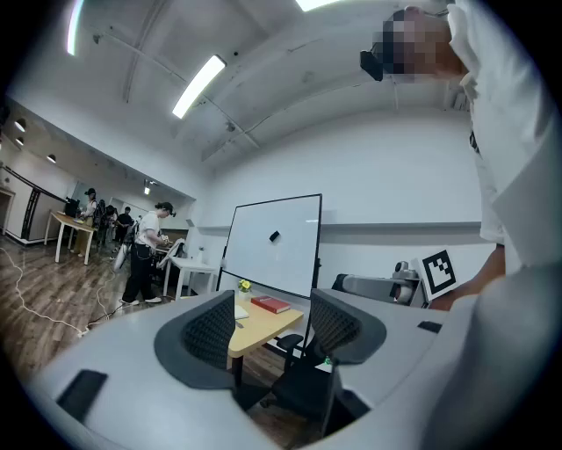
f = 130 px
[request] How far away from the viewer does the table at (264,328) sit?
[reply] 58.2 cm
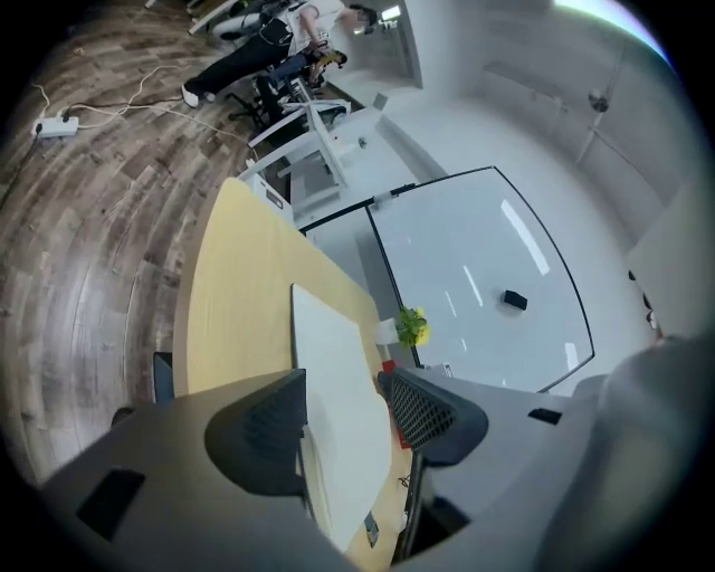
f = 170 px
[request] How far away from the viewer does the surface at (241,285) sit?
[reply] 13.2 cm
